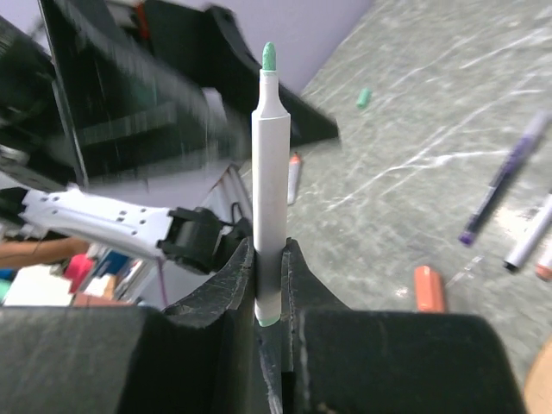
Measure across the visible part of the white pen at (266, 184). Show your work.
True size ~ 1.2 cm
Opposite edges: (253, 184), (287, 184)
Size in pixels = 287 - 253 = 34 px
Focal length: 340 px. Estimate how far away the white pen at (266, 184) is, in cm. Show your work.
Depth = focal length * true size / size in pixels = 340 * 1.2 / 34 = 12.0 cm
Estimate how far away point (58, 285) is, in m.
2.01
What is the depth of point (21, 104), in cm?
20.4
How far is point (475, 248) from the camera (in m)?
0.31
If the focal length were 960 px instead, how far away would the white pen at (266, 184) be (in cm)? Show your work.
Depth = focal length * true size / size in pixels = 960 * 1.2 / 34 = 33.9 cm
